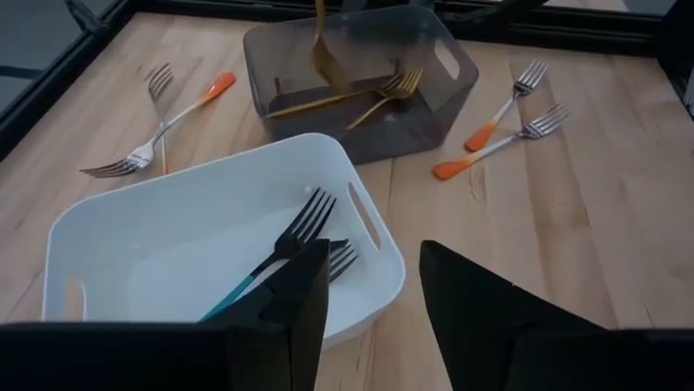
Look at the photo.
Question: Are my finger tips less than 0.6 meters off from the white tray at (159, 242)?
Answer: yep

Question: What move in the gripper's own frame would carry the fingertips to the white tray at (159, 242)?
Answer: left by 0.163 meters, down by 0.074 meters, forward by 0.155 meters

